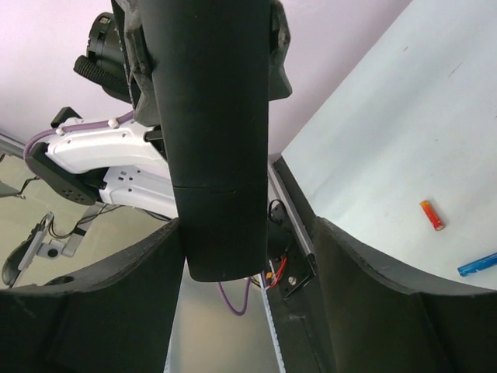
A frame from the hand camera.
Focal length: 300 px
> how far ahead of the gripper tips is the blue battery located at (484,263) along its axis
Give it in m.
0.051
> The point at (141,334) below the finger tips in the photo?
yes
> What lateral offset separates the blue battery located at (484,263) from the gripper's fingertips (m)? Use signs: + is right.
0.236
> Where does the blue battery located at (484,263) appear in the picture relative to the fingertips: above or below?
below
